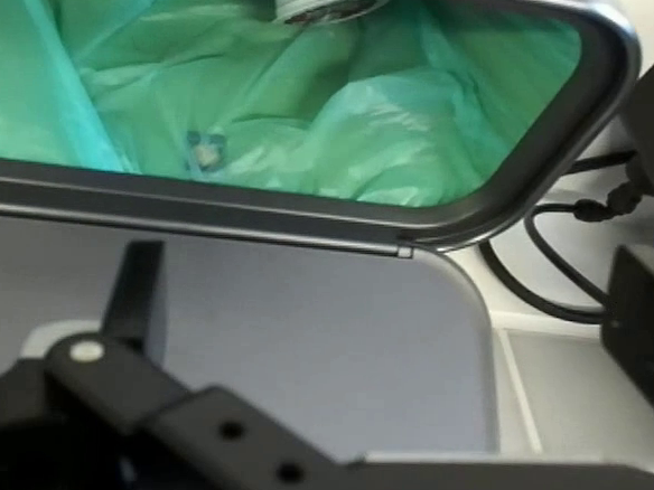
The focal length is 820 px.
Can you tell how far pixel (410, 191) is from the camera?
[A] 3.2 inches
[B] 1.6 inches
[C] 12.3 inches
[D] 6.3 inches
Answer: C
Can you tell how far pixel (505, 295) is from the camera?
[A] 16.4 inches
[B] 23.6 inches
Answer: B
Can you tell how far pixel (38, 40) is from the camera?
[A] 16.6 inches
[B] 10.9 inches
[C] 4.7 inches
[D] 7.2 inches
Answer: B
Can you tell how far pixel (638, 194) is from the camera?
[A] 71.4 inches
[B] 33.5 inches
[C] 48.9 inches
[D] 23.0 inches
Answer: D
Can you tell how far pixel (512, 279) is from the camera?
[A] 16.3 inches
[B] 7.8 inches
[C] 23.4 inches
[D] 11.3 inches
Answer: C
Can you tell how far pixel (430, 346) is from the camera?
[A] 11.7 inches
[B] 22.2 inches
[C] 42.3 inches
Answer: A
